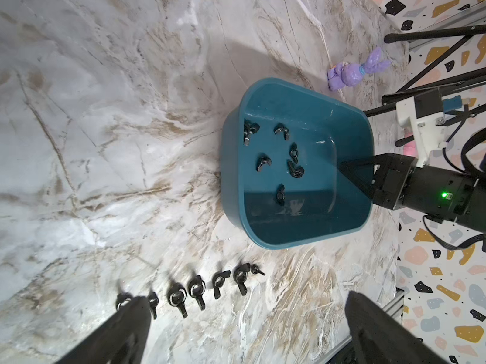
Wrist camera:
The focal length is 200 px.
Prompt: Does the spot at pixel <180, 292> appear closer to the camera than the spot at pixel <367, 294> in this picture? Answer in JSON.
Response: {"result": true}

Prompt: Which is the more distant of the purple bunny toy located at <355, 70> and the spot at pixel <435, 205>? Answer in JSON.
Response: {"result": "purple bunny toy located at <355, 70>"}

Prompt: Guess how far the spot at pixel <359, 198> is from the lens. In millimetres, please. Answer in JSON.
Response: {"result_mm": 320}

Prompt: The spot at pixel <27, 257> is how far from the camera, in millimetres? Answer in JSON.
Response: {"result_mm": 165}

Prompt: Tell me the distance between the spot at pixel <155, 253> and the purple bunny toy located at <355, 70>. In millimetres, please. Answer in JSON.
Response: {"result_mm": 381}

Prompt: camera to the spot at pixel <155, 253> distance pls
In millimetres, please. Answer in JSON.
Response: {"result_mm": 218}

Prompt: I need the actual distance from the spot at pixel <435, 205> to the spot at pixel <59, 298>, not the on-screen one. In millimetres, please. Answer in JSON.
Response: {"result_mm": 392}

